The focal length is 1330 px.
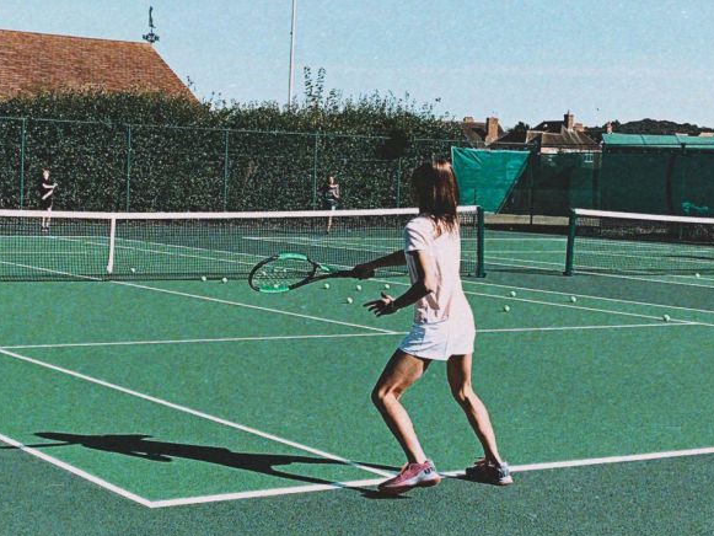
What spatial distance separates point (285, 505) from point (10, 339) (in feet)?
19.1

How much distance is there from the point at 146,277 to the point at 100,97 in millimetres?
14285

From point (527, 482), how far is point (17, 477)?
245 cm

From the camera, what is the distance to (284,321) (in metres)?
13.1

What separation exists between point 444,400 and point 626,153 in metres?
26.9

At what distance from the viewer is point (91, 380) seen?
9202 millimetres

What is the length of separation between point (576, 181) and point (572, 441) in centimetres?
2991

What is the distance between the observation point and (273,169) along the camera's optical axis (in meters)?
32.5

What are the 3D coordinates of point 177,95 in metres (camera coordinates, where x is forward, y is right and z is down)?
(37.80, -5.13, -4.94)

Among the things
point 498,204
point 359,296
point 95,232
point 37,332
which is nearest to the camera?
point 37,332

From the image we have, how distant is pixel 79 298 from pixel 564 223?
28623 mm

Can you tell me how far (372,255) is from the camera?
78.5 ft

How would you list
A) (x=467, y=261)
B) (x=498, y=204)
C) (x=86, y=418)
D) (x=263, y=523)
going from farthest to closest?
(x=498, y=204) > (x=467, y=261) > (x=86, y=418) > (x=263, y=523)

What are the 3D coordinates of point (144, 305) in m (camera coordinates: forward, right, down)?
(14.15, -2.27, 0.40)

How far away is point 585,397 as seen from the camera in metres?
9.14

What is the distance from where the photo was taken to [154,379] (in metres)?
9.34

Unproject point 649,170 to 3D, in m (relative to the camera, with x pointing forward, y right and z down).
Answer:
(33.87, 7.28, -2.44)

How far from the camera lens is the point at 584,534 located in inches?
221

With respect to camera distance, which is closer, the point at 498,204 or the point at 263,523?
the point at 263,523

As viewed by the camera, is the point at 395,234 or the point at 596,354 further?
the point at 395,234

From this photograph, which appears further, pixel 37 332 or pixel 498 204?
pixel 498 204

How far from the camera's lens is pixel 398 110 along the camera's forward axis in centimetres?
3595

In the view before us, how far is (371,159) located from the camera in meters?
34.4
